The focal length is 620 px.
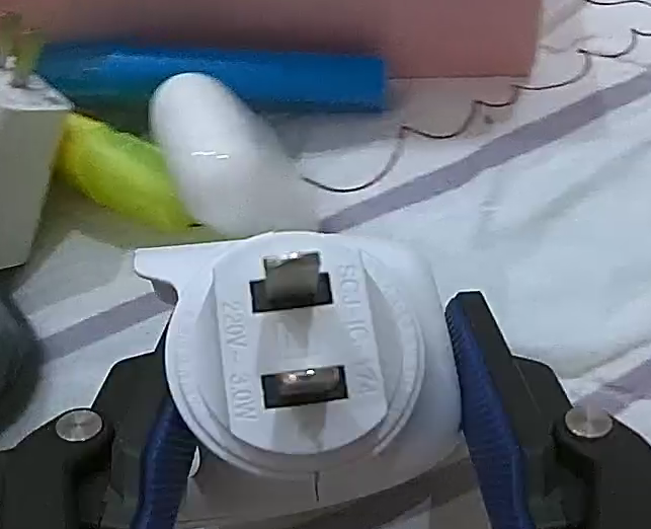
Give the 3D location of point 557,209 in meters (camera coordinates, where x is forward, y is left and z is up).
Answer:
(0.147, -0.057, 0.012)

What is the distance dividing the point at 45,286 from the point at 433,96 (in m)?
0.120

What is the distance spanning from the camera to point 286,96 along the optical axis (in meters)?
0.158

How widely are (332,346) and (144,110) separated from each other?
0.107 meters

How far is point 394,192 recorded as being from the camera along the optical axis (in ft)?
0.512

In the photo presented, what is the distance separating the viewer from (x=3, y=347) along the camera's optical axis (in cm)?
14.1

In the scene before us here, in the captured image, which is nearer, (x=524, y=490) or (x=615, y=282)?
(x=524, y=490)

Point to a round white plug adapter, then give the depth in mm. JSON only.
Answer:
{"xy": [301, 360], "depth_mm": 88}

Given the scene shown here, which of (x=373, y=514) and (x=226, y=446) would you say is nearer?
(x=226, y=446)

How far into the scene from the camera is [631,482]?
0.070m

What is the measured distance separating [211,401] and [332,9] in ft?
0.353

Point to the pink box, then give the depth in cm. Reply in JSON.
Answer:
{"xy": [189, 5], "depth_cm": 15.2}

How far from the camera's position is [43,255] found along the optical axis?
16.4 cm

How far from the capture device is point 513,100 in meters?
0.163

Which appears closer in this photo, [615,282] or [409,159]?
[615,282]

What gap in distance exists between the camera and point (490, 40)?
15.6 centimetres

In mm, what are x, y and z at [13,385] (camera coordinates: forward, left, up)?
(147, 80, -34)

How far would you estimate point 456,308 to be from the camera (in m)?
0.113

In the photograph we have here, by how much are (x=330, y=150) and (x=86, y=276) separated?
74mm
